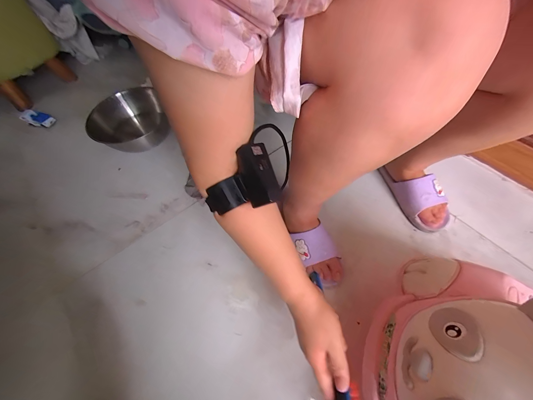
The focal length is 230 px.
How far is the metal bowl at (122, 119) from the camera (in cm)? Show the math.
Opposite edges: (85, 122), (169, 122)
Real size: about 24.5 cm
Apparent size = 169 - 85 = 84 px
Depth = focal length * real size / apparent size = 230 * 24.5 / 84 = 67.1 cm
